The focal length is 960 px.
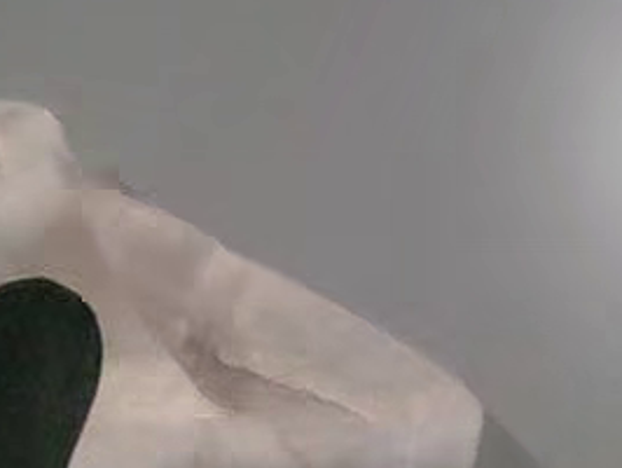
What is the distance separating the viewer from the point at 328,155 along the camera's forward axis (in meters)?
0.20

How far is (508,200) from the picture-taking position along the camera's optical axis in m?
0.19

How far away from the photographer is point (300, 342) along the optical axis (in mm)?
206

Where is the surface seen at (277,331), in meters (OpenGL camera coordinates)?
(-0.007, -0.022, -0.210)

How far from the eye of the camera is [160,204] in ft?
0.66

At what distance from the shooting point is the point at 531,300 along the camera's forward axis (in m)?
0.17

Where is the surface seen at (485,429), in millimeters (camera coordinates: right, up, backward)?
(29, -33, -157)

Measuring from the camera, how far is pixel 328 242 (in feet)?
0.61

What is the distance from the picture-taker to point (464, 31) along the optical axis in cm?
22.2

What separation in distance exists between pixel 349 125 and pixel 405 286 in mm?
47

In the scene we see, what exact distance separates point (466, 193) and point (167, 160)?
6.5 cm

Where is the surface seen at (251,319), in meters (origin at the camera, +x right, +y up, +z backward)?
(-0.013, -0.020, -0.214)

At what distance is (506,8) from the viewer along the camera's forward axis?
0.735 feet

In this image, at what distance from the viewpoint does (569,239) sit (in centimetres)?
17.7
